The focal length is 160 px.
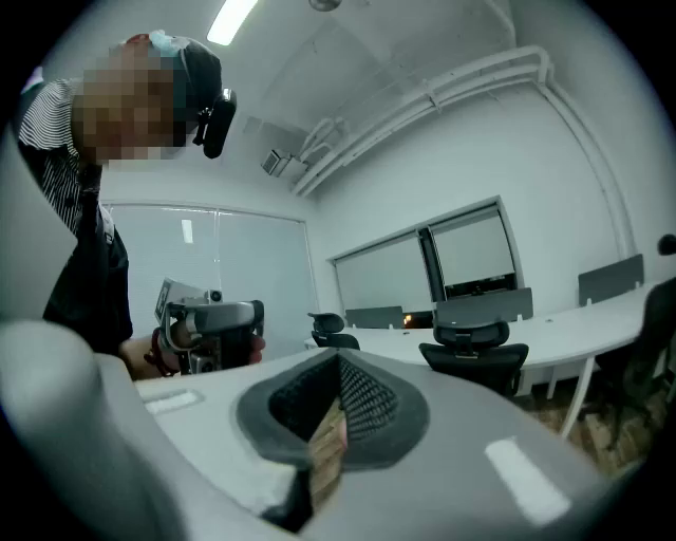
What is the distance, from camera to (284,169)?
6.640 ft

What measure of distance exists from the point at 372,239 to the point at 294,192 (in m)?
1.388

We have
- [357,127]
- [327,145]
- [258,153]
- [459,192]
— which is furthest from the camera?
[258,153]

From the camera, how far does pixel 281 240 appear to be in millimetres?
2004

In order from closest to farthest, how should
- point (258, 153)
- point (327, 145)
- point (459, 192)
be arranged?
1. point (459, 192)
2. point (327, 145)
3. point (258, 153)

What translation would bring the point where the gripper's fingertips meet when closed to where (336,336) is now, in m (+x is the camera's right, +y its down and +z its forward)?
(-0.006, 0.447, 1.002)

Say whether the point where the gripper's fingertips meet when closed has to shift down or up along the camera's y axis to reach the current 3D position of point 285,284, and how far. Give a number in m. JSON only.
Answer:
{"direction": "down", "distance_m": 0.152}

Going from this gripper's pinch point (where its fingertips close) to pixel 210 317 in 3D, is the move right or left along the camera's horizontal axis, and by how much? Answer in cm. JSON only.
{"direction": "left", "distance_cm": 12.7}

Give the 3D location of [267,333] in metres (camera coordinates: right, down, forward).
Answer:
(-0.795, 0.734, 1.634)

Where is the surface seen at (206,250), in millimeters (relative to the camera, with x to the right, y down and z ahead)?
(-1354, -180, 1353)

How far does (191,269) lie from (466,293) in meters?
2.731

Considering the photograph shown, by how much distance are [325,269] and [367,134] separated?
73.86 inches

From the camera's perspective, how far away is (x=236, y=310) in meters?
0.146

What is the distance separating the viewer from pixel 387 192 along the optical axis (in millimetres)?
1701

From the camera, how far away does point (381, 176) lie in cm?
173.2

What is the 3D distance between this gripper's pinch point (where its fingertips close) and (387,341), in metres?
1.481

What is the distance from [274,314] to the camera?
5.700 feet

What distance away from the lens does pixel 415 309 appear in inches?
65.16

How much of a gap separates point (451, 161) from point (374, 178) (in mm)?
907

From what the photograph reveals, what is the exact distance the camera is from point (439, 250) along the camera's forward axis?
1499 mm

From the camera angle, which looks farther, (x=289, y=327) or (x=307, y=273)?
(x=307, y=273)

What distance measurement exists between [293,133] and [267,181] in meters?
1.166

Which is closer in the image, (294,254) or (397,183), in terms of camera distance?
(397,183)

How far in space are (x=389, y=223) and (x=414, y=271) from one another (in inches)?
23.73

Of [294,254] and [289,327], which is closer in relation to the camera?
[289,327]

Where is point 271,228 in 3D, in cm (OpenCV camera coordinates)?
(-85.6, -51.4, 193.2)

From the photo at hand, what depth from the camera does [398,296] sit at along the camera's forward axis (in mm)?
1797
